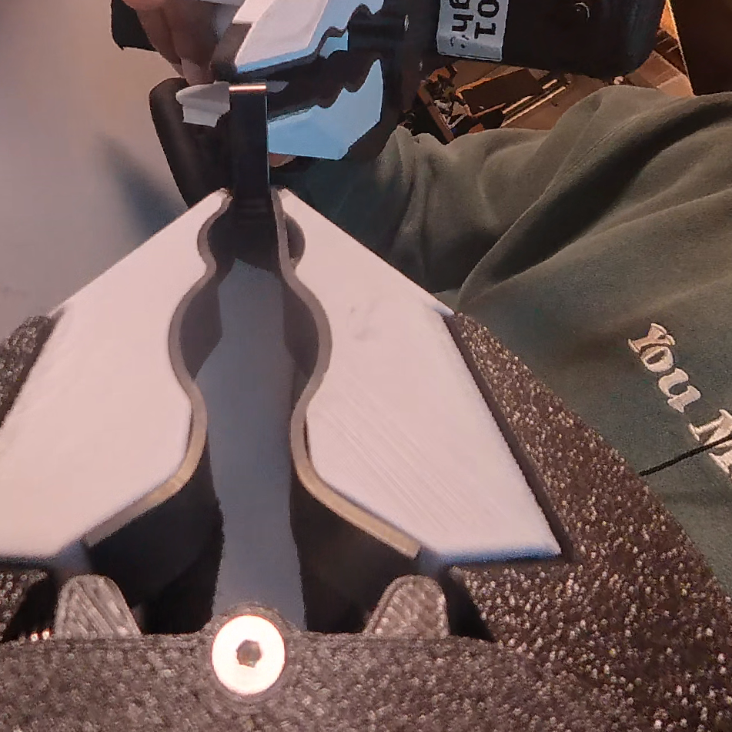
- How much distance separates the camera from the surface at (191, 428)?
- 77mm
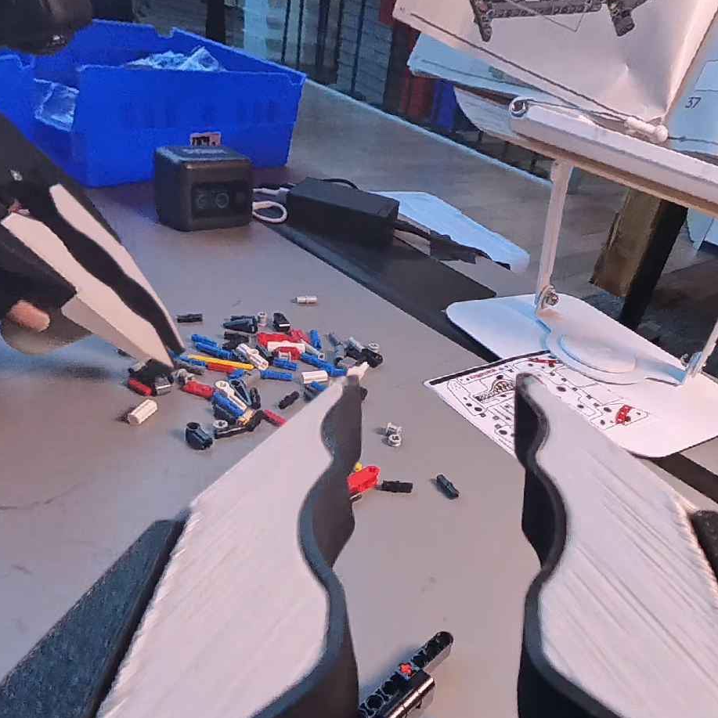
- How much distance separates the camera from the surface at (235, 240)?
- 592mm
